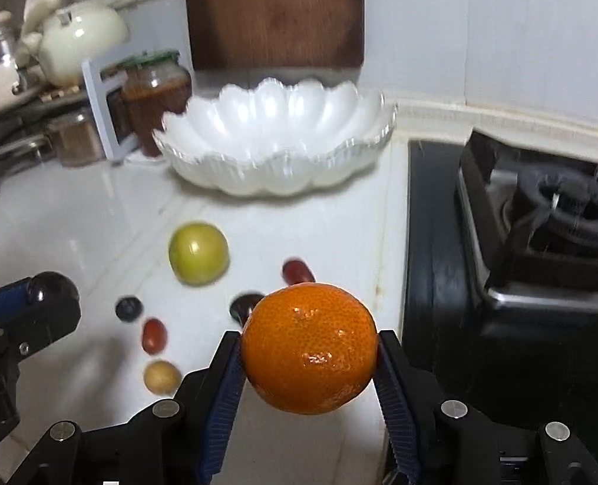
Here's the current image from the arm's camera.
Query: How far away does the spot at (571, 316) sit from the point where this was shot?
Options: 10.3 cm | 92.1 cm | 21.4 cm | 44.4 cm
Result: 21.4 cm
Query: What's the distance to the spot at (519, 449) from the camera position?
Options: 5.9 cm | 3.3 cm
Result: 5.9 cm
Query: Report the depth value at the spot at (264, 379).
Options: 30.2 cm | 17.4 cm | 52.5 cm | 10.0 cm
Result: 10.0 cm
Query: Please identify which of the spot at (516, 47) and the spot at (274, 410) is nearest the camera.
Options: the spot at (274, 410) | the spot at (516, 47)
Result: the spot at (274, 410)
